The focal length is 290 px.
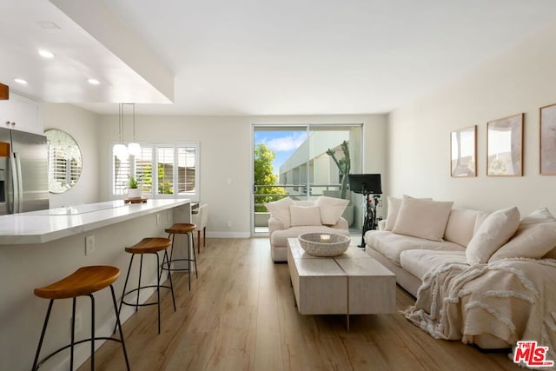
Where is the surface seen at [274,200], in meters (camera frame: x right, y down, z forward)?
(-0.08, 0.32, 6.17)

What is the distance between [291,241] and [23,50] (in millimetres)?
3073

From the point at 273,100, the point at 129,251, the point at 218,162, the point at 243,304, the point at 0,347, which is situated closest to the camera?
the point at 0,347

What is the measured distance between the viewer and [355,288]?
7.29ft

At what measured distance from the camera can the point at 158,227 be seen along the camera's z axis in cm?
338

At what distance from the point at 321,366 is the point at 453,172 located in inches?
126

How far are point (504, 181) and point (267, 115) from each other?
4.17 metres

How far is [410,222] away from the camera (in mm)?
3660

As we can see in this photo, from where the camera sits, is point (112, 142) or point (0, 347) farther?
point (112, 142)

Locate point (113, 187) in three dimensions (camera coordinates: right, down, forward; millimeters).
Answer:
(-3456, 36, 6043)

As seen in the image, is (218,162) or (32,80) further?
(218,162)

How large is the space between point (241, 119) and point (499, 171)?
450 centimetres

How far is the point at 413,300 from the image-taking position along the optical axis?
9.31 ft

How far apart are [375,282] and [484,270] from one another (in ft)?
2.50

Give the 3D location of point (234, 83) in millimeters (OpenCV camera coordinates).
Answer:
(-610, -1443, 4086)

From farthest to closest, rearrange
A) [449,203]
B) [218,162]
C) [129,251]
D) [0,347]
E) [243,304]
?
[218,162] > [449,203] > [243,304] > [129,251] > [0,347]

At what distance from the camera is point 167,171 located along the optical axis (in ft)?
19.9

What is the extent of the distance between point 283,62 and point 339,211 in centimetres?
248

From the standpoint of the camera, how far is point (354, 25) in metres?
2.60

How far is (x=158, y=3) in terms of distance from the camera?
2.26 metres

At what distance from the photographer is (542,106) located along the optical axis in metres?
2.58

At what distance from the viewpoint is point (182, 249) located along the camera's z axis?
3.76 metres

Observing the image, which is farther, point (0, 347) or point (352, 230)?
point (352, 230)
